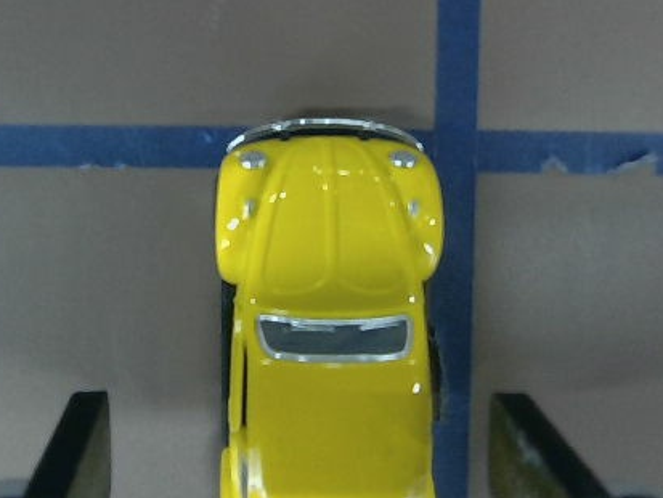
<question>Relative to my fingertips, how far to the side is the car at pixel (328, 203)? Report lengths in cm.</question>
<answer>right by 0.6</answer>
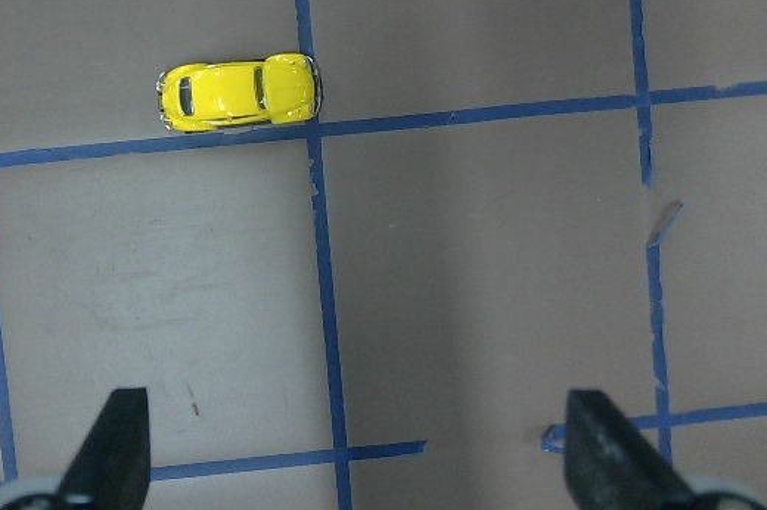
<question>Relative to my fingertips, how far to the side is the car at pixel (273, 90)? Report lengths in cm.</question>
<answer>left by 3.2</answer>
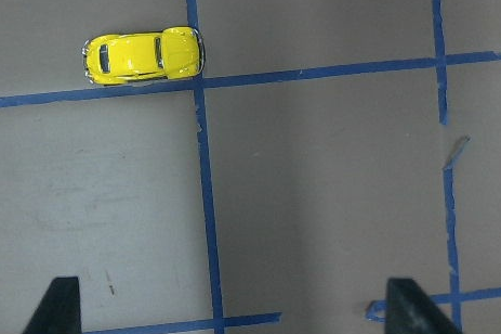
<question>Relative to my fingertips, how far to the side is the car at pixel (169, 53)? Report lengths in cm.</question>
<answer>left by 3.4</answer>
